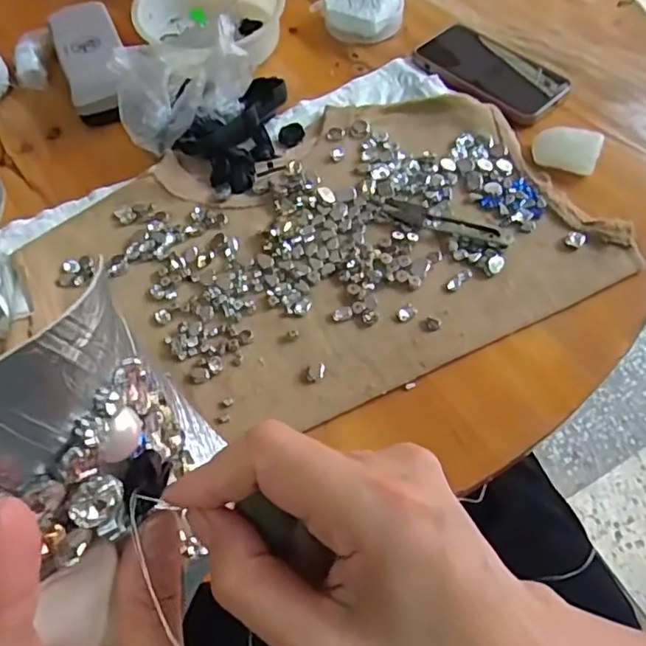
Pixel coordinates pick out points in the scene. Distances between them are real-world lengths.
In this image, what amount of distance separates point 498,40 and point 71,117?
426mm

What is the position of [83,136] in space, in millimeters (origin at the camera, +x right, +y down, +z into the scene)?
(-227, -177, 556)

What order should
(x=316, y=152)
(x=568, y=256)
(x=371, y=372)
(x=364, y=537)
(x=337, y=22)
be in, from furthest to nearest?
(x=337, y=22) > (x=316, y=152) > (x=568, y=256) > (x=371, y=372) > (x=364, y=537)

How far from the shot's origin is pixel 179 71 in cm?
53.9

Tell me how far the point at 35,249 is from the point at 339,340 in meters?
0.255

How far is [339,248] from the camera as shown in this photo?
0.458 metres

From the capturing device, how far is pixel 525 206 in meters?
0.472

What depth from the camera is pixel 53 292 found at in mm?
444

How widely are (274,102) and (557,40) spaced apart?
0.288 meters

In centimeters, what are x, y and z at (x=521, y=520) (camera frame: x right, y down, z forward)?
(15.4, 15.3, 45.6)

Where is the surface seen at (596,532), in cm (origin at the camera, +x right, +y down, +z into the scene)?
(48.4, 36.9, 103.7)

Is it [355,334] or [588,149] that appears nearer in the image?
[355,334]

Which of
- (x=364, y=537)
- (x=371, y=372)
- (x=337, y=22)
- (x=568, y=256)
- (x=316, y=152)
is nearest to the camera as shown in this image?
(x=364, y=537)

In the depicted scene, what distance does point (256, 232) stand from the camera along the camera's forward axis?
0.468m

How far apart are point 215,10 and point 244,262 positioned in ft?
1.055

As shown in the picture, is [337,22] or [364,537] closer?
[364,537]

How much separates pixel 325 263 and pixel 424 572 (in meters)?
0.317

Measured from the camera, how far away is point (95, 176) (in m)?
0.527

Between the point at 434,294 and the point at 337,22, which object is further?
the point at 337,22

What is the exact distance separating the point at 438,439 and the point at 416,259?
0.139 meters

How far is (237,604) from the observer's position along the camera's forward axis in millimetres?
168

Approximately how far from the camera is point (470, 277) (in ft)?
1.451

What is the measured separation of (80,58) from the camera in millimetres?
559
